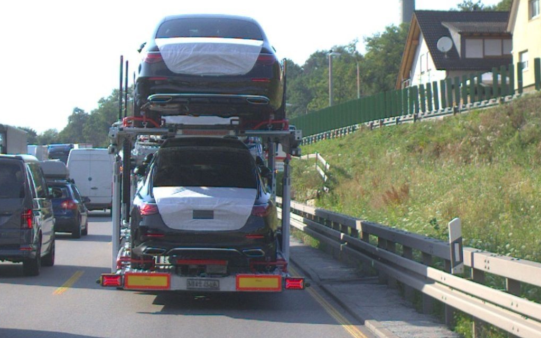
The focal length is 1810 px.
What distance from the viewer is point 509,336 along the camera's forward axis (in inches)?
688

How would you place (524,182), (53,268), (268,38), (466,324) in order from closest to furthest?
(466,324) → (268,38) → (53,268) → (524,182)

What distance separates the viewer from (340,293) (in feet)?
84.9

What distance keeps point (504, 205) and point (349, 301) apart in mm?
18305

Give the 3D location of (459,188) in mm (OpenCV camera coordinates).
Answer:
(4846, 506, 46699)

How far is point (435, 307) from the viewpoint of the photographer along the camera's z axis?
2303cm

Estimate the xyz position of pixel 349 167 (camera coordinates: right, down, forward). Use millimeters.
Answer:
(3127, -50, 72028)

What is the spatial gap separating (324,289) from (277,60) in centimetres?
557

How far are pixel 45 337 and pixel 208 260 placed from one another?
5163mm

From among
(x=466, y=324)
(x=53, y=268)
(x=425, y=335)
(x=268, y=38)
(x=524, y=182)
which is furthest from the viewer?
(x=524, y=182)

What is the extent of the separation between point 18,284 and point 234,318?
621 cm

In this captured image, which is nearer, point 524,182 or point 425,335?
point 425,335

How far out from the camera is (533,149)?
57435 mm

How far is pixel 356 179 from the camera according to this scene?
2720 inches

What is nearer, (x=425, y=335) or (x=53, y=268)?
(x=425, y=335)

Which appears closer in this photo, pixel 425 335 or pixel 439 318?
pixel 425 335

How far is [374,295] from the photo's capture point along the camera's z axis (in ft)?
80.9

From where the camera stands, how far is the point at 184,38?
72.5 feet

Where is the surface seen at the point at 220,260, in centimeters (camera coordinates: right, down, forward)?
(-65, 118, 2344)

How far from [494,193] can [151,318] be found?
23308 millimetres

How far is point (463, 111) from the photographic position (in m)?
75.8

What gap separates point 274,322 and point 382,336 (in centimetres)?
220

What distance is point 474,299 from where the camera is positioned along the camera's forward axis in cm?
1778
